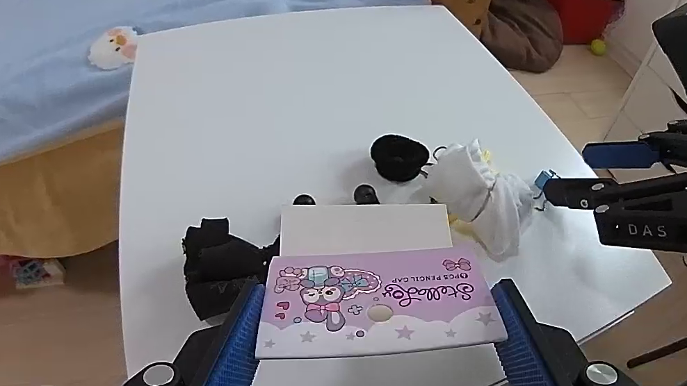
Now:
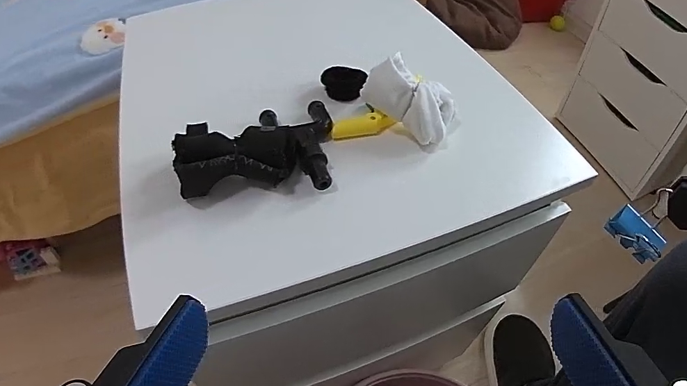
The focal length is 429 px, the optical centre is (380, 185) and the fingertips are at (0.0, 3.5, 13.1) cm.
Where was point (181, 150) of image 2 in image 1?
[195, 264]
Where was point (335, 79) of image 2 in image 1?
[390, 156]
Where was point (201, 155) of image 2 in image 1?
[220, 274]
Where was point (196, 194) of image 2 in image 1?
[212, 314]
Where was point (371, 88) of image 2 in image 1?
[437, 182]
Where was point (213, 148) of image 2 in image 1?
[236, 265]
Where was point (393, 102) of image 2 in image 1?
[464, 204]
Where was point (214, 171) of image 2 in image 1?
[236, 292]
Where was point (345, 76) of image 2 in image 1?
[401, 151]
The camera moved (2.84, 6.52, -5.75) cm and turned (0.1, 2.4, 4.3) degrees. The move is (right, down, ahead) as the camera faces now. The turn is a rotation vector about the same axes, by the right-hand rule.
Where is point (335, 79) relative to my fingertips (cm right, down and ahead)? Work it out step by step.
In image 1: (390, 156)
Lens distortion: small
Corrected for the turn = (390, 156) rotated by (-0.1, -2.4, -4.3) degrees = (370, 157)
Shift in y = 157 - 79 = 78 px
Pixels from centre = 157 - 185 = -28 px
Depth = (focal length · move down - pixels from centre · move ahead) / shift = (429 · 6.52 - (-28) · (-5.75)) / 78 = (2797.08 - 161) / 78 = 2636.08 / 78 = 33.8 cm
Right of the camera ≈ -3.6 cm
Down from the camera ≈ -8.6 cm
From the fingertips = (right, down, depth) - fingertips = (-3.6, -8.6, 33.8) - (0.0, 3.5, 13.1) = (-3.6, -12.1, 20.7) cm
Between the fingers? no
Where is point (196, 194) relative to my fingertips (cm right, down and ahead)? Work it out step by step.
In image 1: (212, 314)
Lens distortion: too large to triangulate
Depth by eye ≈ 24.6 cm
Right of the camera ≈ -11.3 cm
Down from the camera ≈ 0.5 cm
From the fingertips = (right, down, depth) - fingertips = (-11.3, 0.5, 24.6) - (0.0, 3.5, 13.1) = (-11.3, -3.0, 11.5) cm
Between the fingers? no
